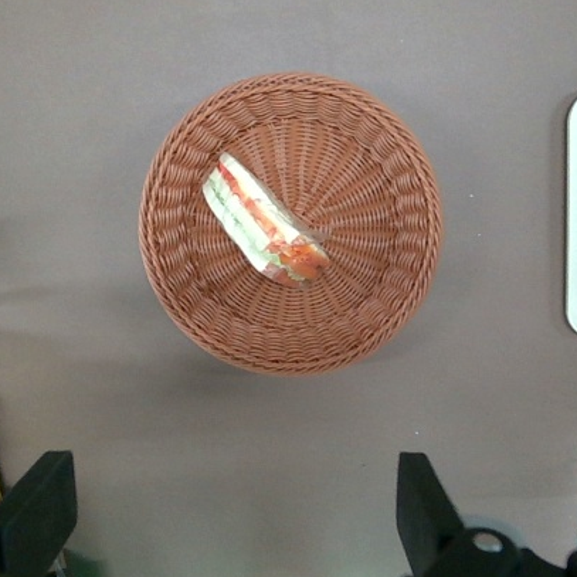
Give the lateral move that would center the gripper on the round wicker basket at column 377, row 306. 11.4 centimetres right.
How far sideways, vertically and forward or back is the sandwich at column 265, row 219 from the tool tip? That's 0.0 centimetres right, 5.6 centimetres up and 32.6 centimetres forward.
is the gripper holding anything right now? no, its jaws are open and empty.
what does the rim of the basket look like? it has a braided, rope-like pattern running around it.
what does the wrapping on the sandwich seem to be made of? it looks like clear plastic.
